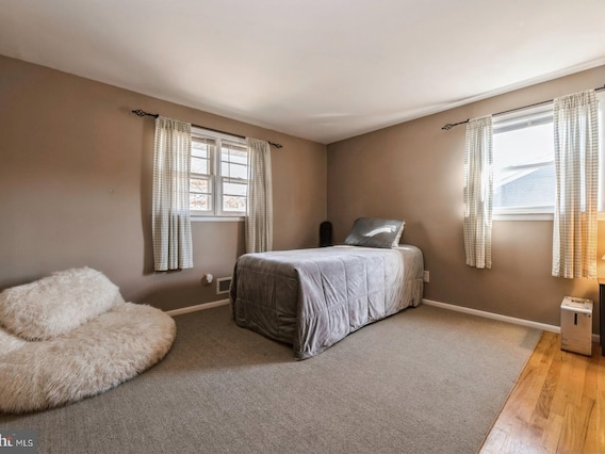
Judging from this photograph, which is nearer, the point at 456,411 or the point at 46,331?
the point at 456,411

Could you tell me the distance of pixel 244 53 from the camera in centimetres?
214

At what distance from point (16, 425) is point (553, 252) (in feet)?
12.5

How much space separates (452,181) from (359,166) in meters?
1.33

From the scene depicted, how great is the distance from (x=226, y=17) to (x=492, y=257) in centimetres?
314

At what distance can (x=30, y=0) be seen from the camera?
1643 mm

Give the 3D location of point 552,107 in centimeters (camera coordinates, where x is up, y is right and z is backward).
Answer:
(108, 225, -244)

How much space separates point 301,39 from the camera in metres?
1.97

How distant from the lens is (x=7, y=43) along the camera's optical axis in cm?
203

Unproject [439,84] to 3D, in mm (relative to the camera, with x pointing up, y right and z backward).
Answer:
(1355, 1305, -2586)

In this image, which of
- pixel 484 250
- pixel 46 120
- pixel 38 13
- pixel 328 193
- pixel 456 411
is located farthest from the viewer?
pixel 328 193

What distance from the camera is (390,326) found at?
2.62 metres

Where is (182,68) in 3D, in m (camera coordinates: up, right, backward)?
(1.36, -1.03, -2.35)

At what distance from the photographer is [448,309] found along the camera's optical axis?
311cm

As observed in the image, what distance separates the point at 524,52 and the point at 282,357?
2.95 m

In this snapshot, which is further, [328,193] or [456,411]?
[328,193]

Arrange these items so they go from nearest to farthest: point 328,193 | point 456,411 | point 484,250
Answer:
point 456,411 → point 484,250 → point 328,193

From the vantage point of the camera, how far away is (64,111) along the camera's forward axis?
2.39 metres

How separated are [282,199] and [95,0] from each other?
8.78 feet

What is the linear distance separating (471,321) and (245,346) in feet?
7.28

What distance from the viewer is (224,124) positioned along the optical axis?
3.34 m

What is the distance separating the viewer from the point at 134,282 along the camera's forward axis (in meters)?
2.74

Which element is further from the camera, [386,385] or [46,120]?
[46,120]
